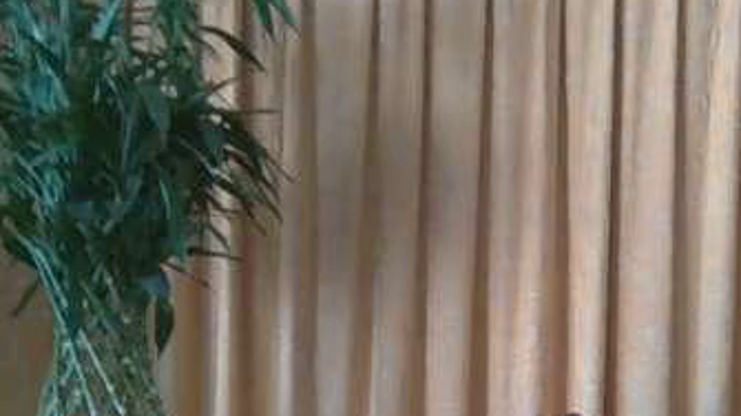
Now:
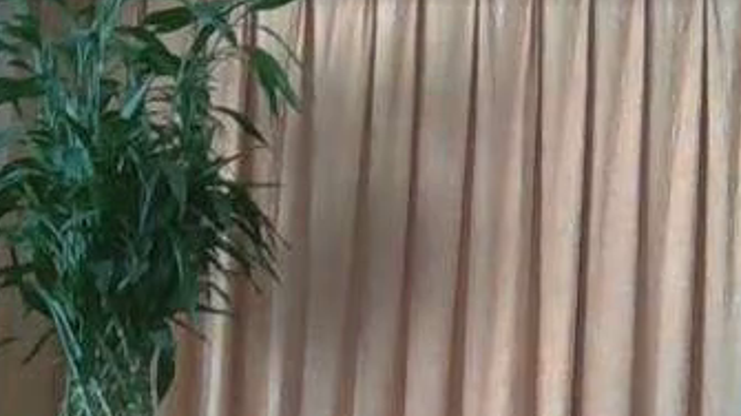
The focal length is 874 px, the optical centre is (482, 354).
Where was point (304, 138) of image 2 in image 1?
[306, 64]
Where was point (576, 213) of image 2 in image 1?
[606, 134]
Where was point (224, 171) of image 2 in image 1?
[214, 98]
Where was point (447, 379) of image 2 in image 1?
[471, 321]
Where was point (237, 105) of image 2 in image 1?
[231, 28]
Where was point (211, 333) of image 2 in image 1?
[215, 278]
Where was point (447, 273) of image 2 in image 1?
[467, 205]
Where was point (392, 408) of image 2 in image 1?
[413, 353]
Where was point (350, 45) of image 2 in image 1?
out of view
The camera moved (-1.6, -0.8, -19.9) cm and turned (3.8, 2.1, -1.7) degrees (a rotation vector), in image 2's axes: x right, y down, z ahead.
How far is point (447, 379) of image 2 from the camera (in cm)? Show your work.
Same point in image 1: (471, 321)
Lens distortion: small
With the camera's turn undone = (471, 321) rotated by (-3.8, -2.1, 1.7) degrees = (439, 378)
Disparity in x = 439 − 447 = -8 px, too small to triangulate
Depth by eye ≈ 267.4 cm
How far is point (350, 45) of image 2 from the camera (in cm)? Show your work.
Same point in image 1: out of view, so can't triangulate
Depth by eye ≈ 275.3 cm
